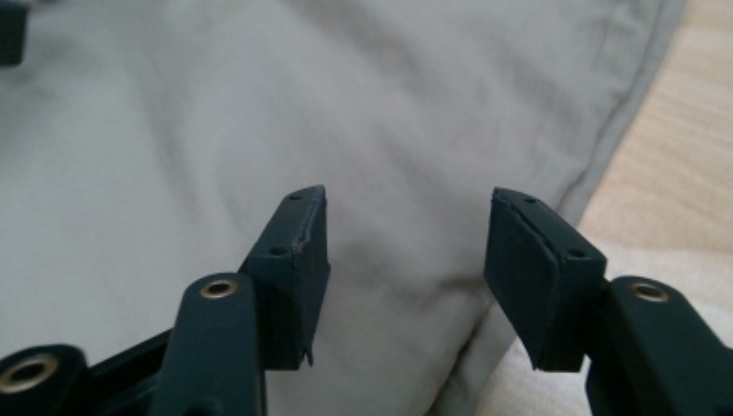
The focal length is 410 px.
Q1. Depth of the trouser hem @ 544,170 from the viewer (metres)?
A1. 0.144 metres

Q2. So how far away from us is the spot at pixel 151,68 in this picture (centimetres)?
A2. 18.7 centimetres

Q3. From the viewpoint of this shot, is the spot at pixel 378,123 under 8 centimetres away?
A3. no

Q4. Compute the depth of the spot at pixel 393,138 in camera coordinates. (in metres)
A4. 0.152 metres

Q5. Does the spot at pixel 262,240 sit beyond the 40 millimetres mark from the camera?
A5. yes

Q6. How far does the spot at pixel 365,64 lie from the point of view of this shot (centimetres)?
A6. 17.3 centimetres

